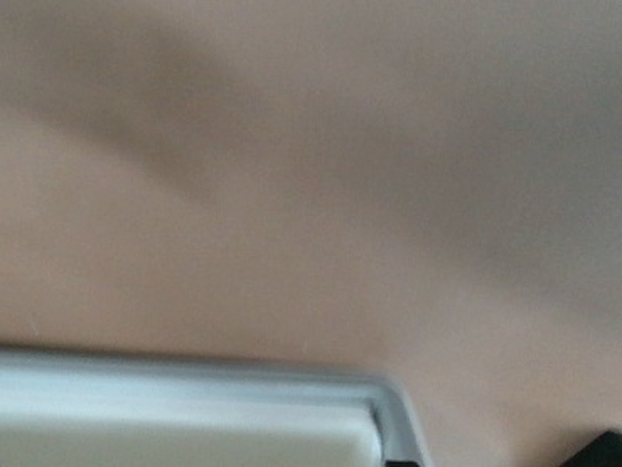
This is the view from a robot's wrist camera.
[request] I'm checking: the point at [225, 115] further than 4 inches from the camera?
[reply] yes
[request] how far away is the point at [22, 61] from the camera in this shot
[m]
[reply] 0.207 meters
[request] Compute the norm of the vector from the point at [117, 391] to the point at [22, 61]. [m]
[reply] 0.152 meters
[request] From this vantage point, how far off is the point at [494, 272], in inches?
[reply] 11.6 inches
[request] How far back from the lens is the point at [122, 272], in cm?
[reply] 26.9 centimeters
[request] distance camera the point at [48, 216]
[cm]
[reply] 24.6 centimeters
